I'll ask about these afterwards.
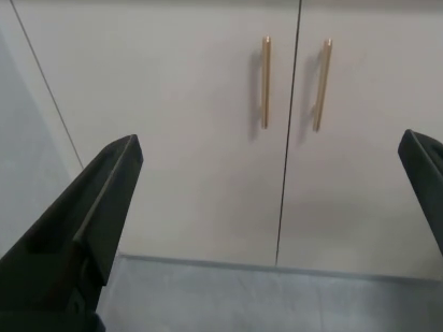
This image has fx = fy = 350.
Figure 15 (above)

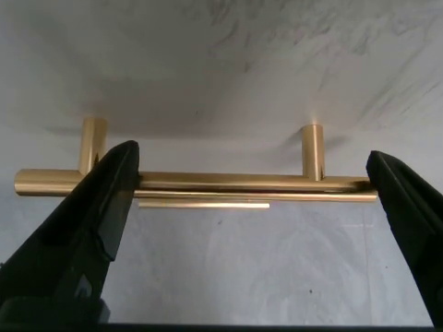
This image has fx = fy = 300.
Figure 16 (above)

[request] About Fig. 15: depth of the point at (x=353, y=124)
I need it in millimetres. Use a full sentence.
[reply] The z-distance from the camera to the point at (x=353, y=124) is 528 millimetres.
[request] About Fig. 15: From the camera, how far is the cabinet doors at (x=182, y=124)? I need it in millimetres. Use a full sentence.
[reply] Seen from the camera, the cabinet doors at (x=182, y=124) lies at a depth of 579 millimetres.
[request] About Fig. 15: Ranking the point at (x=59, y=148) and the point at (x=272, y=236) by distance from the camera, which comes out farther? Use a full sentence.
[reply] Between the point at (x=59, y=148) and the point at (x=272, y=236), the more distant from the lens is the point at (x=272, y=236).
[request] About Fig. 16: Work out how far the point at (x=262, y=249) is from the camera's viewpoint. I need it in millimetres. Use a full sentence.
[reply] The distance from the camera to the point at (x=262, y=249) is 500 millimetres.
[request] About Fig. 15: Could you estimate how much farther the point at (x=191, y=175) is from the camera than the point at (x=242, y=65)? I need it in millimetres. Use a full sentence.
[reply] Seen from the camera, the point at (x=191, y=175) lies further off than the point at (x=242, y=65) by about 178 millimetres.
